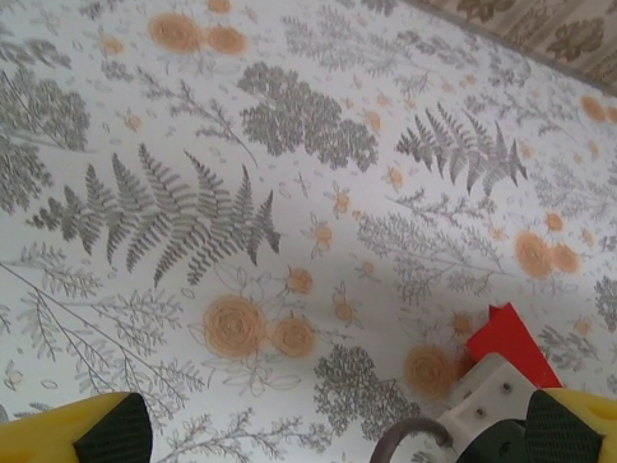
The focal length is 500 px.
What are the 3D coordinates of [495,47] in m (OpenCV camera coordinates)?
(0.218, -0.214, 0.568)

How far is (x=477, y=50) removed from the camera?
0.552 meters

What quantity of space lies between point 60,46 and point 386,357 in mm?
321

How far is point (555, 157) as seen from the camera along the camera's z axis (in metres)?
0.529

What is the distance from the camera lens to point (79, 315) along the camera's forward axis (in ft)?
0.955

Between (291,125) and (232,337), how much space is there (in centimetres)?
18.0

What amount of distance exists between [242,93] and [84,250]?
0.175 m

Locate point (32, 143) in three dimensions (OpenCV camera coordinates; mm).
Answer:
(-175, -56, 321)

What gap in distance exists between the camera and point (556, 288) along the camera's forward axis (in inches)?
17.68

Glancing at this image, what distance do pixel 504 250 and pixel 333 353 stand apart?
20.1 centimetres

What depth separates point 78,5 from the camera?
1.231 feet

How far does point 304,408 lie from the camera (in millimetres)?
318

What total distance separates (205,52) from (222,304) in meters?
0.208

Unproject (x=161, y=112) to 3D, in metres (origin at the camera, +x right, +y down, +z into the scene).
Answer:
(-0.107, -0.086, 0.366)

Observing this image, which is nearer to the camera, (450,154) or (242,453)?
(242,453)

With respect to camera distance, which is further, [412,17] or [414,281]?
[412,17]

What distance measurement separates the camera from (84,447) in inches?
2.88

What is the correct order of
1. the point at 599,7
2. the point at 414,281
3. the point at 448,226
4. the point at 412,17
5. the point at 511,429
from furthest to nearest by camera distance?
1. the point at 599,7
2. the point at 412,17
3. the point at 448,226
4. the point at 414,281
5. the point at 511,429

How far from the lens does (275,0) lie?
0.459 meters

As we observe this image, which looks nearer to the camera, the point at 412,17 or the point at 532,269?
the point at 532,269

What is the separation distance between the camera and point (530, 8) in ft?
1.883

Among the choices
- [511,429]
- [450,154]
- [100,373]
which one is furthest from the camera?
[450,154]

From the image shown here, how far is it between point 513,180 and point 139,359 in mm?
380
